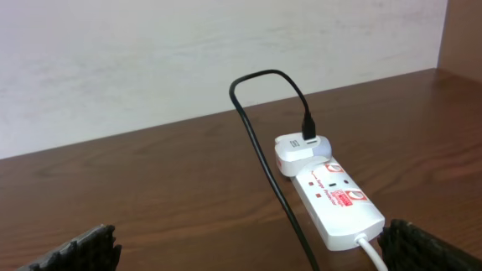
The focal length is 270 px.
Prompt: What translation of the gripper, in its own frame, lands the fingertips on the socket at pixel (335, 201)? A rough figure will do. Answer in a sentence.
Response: It's 0.10 m right, 0.10 m down and 0.17 m forward in the gripper's frame.

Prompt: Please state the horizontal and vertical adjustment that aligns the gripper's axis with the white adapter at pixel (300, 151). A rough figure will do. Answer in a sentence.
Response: Shift 0.07 m right and 0.07 m down.

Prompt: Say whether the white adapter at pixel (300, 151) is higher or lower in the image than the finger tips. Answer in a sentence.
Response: In the image, the white adapter at pixel (300, 151) appears higher than the finger tips.

